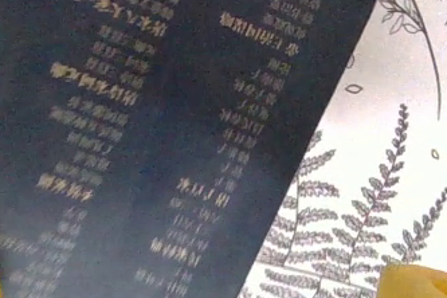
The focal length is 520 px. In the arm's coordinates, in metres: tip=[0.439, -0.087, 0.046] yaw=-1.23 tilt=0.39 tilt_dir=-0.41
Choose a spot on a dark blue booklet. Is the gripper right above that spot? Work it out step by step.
Dark blue booklet: at (82, 44)
Spot straight below the gripper: (172, 257)
Error right in the image ~ -0.016 m
Error up in the image ~ 0.043 m
Image right, in the arm's axes = (cos(yaw), sin(yaw)) = (cos(-1.23), sin(-1.23)) = (0.334, -0.942)
Image up, in the arm's axes = (-sin(yaw), cos(yaw)) = (0.942, 0.334)
Move = error right * image right + error up * image up = -0.016 * (0.334, -0.942) + 0.043 * (0.942, 0.334) = (0.035, 0.029) m
New position = tip + move = (0.439, -0.087) + (0.035, 0.029) = (0.474, -0.058) m
Length of the move = sqrt(0.035**2 + 0.029**2) = 0.045 m
Lined up (within 0.02 m)? 0.045 >= 0.02, so no
